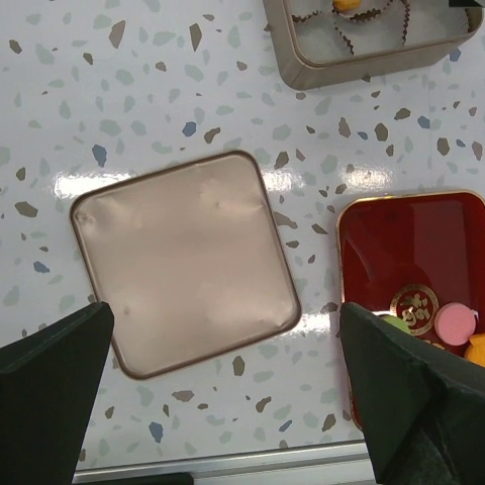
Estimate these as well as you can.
The distance from the fingertips to the pink cookie near x=456, y=322 is 35 cm.
Looking down the gripper's axis, the fingertips are behind the glossy red tray near x=415, y=252 by 19 cm.
Moving straight along its axis, the tool tip reaches the level of the gold emblem near x=415, y=305 after 15 cm.
The off-center distance of the glossy red tray near x=415, y=252 from the gripper centerline is 19 cm right.
The left/right displacement of the gold emblem near x=415, y=305 relative to the tool tip is 19 cm right.
